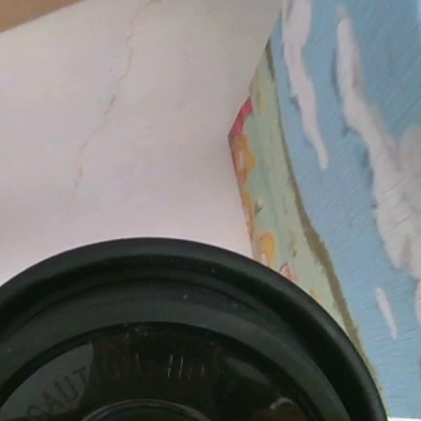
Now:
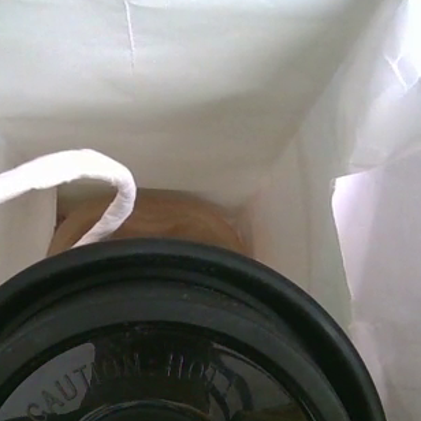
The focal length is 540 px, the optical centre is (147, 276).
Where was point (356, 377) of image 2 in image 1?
on the gripper
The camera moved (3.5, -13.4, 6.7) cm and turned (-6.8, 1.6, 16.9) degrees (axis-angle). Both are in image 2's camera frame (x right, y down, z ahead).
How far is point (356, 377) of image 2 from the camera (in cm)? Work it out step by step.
Same point in image 1: it moves with the camera, so can't triangulate
Estimated depth ~ 9.5 cm
